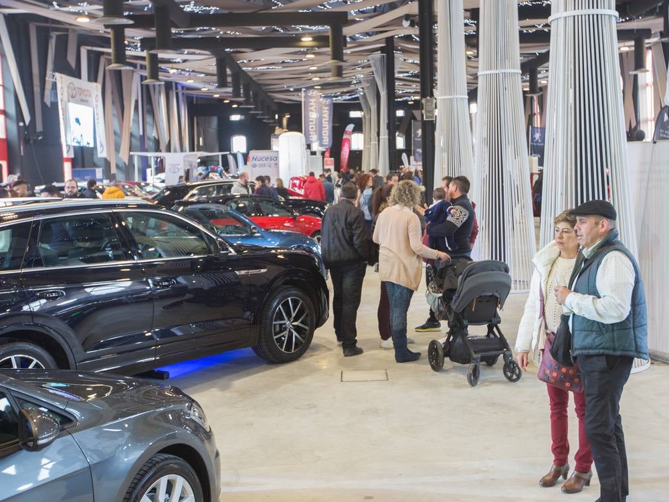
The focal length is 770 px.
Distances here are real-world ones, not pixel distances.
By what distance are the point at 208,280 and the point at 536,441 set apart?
307cm

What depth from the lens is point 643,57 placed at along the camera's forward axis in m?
29.7

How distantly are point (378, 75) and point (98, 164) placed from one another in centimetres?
1470

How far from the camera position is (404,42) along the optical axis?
118 feet

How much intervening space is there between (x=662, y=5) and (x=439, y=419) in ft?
74.9

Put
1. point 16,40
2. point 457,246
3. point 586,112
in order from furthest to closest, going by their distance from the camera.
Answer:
point 16,40 → point 457,246 → point 586,112

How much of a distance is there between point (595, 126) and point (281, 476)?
422 centimetres

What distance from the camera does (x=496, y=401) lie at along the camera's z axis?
621cm

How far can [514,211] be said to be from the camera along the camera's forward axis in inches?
434

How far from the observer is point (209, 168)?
37.9 meters

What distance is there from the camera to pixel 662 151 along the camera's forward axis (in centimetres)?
700

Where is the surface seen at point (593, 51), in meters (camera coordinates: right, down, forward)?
(2.34, -1.80, 6.82)

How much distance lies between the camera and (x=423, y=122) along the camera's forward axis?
15.5 meters

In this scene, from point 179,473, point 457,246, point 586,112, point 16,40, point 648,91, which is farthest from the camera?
point 648,91

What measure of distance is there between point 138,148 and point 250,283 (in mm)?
41130

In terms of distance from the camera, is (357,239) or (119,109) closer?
(357,239)

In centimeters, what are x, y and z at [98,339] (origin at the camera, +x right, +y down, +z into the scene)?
(-178, 66, 597)

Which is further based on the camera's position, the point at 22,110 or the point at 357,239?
the point at 22,110

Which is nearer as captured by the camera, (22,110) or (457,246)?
(457,246)

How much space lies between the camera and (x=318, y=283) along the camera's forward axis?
305 inches

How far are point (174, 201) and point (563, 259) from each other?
12.7 meters

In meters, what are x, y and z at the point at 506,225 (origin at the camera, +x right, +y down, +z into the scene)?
(2.50, -0.36, 11.06)

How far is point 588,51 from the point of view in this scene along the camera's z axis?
6.83 m
